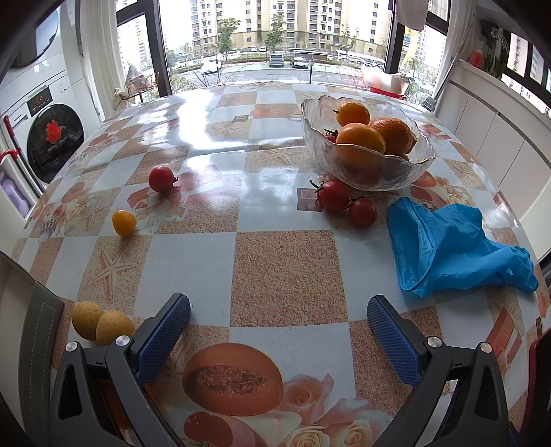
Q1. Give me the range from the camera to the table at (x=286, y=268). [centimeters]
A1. ~12.7 cm

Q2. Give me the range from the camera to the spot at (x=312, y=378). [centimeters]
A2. ~8.9 cm

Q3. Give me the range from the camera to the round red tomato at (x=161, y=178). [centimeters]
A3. ~14.9 cm

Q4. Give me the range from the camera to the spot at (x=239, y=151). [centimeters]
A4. ~20.3 cm

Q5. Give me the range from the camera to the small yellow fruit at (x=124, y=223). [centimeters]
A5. ~13.1 cm

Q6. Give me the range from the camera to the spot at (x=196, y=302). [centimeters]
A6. ~11.3 cm

